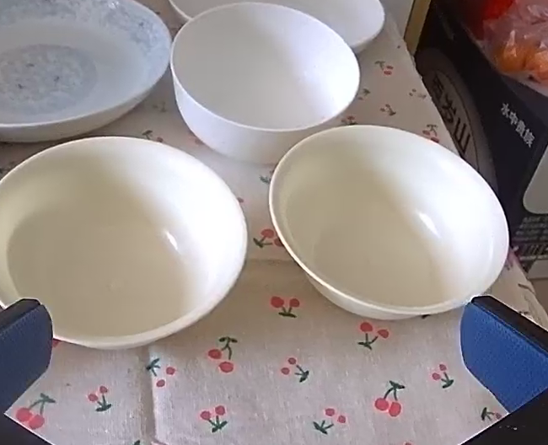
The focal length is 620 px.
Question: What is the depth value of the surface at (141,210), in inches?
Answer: 12.0 in

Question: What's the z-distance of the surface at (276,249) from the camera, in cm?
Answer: 32.4 cm

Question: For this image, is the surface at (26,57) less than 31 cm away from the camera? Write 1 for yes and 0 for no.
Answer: 0

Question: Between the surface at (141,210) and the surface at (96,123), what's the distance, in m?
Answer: 0.071 m

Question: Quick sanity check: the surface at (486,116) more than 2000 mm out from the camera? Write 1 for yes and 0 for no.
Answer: 0

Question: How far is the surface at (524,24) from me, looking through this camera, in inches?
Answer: 25.4 in

